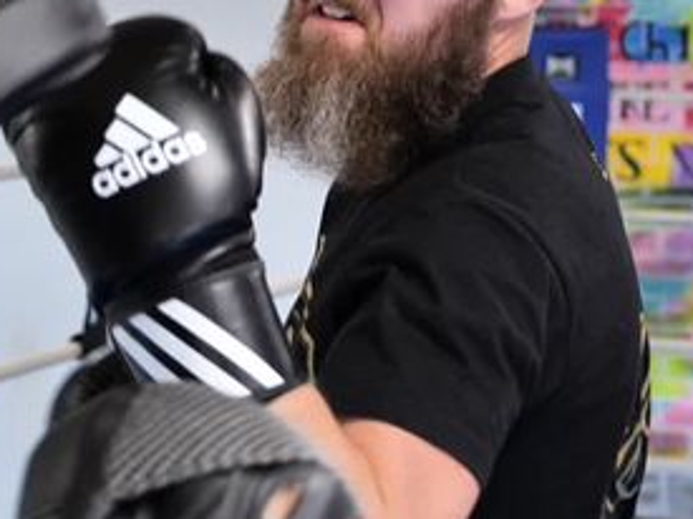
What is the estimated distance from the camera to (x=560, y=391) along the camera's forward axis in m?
1.20

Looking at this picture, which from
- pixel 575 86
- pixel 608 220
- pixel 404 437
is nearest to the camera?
pixel 404 437

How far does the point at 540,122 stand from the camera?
1278 millimetres

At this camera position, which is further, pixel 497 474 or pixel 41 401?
pixel 41 401

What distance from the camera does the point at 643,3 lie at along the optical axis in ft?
11.6

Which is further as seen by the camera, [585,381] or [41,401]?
[41,401]

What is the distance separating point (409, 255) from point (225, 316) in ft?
0.35

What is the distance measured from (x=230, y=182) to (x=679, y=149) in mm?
2540

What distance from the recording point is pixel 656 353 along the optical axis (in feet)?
11.8

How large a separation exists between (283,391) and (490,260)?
141 mm

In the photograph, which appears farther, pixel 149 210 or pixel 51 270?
pixel 51 270

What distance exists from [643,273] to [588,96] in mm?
323

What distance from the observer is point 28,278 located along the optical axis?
12.8 ft

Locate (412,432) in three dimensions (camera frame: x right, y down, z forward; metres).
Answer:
(0.03, 0.09, 1.04)

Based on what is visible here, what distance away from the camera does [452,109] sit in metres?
1.30

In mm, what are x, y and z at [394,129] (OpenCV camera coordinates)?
(30, -82, 1302)

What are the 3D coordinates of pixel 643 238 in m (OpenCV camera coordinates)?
(0.52, -0.04, 3.59)

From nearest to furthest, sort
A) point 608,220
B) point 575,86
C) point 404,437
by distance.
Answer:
point 404,437 < point 608,220 < point 575,86

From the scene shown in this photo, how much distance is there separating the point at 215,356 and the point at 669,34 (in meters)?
2.54

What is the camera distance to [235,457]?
0.71m

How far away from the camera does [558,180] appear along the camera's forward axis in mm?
1215

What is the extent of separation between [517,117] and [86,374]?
308 mm

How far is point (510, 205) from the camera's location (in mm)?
1167
